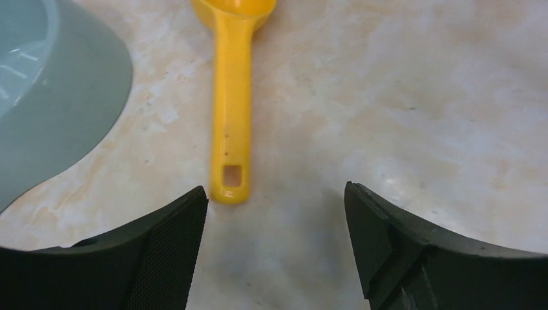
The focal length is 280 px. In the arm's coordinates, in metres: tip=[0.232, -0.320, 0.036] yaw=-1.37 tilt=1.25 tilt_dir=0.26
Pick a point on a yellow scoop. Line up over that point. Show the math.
Yellow scoop: at (232, 17)
Where the gripper would land: (284, 200)
Gap right in the image ≈ -0.026 m
Gap up in the image ≈ 0.106 m
Image right, in the arm's axes = (cos(yaw), sin(yaw)) = (cos(-1.37), sin(-1.37)) = (0.199, -0.980)
Image up, in the arm's axes = (-sin(yaw), cos(yaw)) = (0.980, 0.199)
Move = gap right × image right + gap up × image up = -0.026 × (0.199, -0.980) + 0.106 × (0.980, 0.199) = (0.099, 0.047) m
Target = tip + move = (0.232, -0.320) + (0.099, 0.047) = (0.331, -0.273) m
Length of the move = √(0.099² + 0.047²) = 0.110 m
Lined up before the move (within 0.02 m)? 0.110 ≥ 0.02, so no
